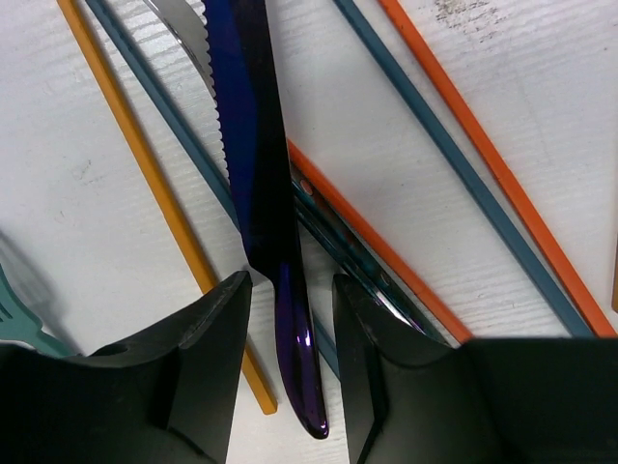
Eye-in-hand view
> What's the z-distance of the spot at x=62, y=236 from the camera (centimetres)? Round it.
14 centimetres
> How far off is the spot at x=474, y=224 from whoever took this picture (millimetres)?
138 millimetres
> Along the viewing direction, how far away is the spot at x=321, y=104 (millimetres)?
122 millimetres
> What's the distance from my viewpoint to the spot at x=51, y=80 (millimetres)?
119 millimetres
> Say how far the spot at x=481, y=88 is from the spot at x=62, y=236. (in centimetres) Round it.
16 centimetres
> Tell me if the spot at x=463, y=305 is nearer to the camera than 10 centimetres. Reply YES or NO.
NO
